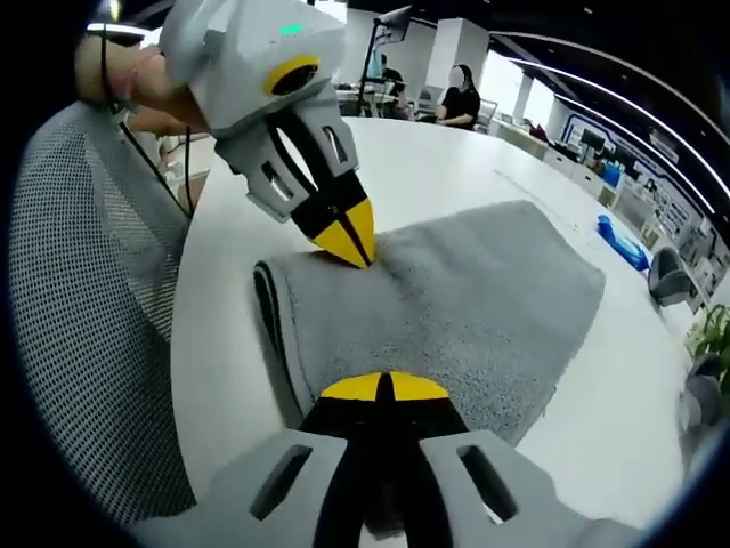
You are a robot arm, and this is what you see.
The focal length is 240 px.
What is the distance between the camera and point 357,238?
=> It's about 16.9 cm away.
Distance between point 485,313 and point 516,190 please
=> The distance is about 36.9 cm.
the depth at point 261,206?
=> The camera is 12.9 cm from point 261,206.
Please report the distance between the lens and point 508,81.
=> It's roughly 368.2 cm from the lens.
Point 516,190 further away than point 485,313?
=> yep
